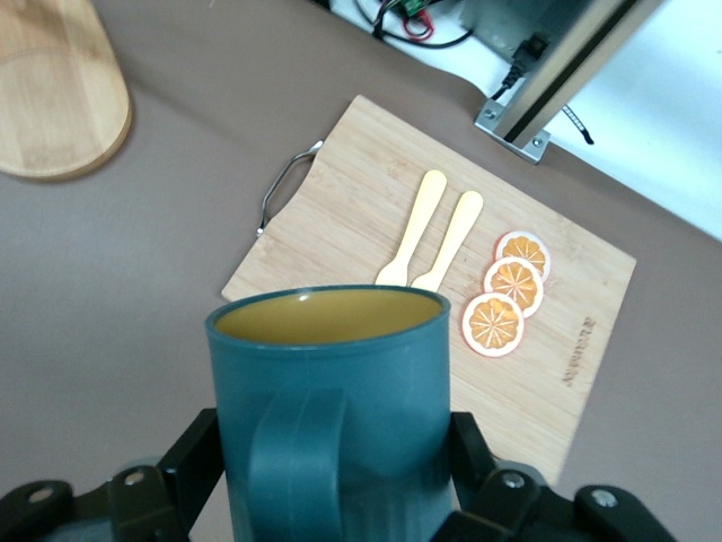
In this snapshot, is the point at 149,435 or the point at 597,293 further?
the point at 597,293

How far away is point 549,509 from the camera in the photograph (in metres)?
0.10

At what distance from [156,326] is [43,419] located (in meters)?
0.10

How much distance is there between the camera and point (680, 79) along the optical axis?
54.6 cm

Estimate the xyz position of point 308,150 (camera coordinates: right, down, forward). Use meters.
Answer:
(-0.054, -0.120, 0.420)

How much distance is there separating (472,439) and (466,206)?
12.32 inches

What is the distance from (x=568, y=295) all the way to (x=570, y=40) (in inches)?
8.64

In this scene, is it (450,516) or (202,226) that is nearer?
(450,516)

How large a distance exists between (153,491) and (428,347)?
78 mm

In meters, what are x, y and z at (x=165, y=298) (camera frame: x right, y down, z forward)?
(-0.170, 0.019, 0.371)

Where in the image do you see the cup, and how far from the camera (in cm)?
(329,419), 10.3 cm

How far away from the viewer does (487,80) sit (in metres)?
0.49

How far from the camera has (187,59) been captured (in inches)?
17.00

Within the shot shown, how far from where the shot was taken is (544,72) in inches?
14.49

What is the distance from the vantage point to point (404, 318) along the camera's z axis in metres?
0.16

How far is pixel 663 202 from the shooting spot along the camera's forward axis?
492 millimetres

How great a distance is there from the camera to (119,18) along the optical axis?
431mm

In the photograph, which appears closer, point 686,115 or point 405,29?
point 405,29
